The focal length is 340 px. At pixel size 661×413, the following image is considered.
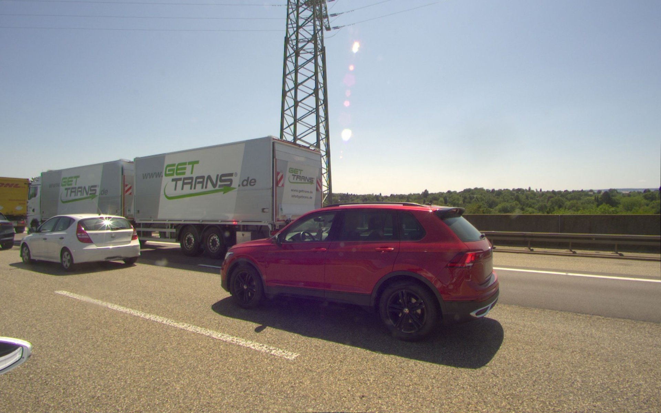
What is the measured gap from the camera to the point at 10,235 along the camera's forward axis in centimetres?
1415

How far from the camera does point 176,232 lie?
571 inches

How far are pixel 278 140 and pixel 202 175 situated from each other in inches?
125

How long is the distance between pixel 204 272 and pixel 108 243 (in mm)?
2942

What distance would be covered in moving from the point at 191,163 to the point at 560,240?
537 inches

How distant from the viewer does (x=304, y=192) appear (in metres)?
10.9

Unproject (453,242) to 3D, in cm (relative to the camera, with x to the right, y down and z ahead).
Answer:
(141, 32, 389)

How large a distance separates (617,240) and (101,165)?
67.6 ft

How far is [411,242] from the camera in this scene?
406cm

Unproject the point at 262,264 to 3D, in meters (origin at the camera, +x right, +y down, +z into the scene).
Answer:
(-1.04, 0.76, 5.14)

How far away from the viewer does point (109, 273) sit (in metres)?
8.58

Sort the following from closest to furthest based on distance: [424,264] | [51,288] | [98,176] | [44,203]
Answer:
1. [424,264]
2. [51,288]
3. [98,176]
4. [44,203]

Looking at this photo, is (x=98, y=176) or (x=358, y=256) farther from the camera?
(x=98, y=176)

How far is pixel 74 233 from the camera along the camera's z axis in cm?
887

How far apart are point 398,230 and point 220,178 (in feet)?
26.5

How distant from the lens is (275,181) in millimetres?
9788

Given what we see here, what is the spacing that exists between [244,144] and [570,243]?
12.2 m

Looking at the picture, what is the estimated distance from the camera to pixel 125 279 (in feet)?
25.3

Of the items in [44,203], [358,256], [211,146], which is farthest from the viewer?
[44,203]

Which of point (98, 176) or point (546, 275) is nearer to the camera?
point (546, 275)

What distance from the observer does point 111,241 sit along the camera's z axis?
366 inches

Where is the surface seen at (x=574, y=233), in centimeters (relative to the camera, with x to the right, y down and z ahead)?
(952, 77, 1322)

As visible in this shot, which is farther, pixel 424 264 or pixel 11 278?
pixel 11 278
